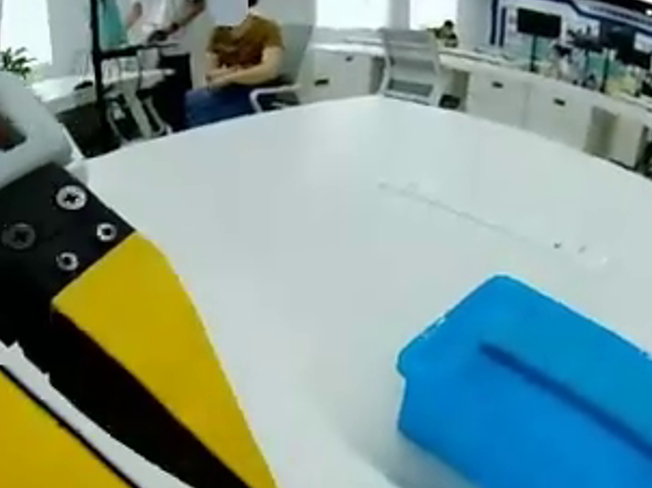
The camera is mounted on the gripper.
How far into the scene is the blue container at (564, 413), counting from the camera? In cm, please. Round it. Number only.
24
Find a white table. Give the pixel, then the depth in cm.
(305, 255), 41 cm
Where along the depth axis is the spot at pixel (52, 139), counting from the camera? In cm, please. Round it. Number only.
7
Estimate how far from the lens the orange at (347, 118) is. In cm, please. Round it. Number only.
no orange in this image
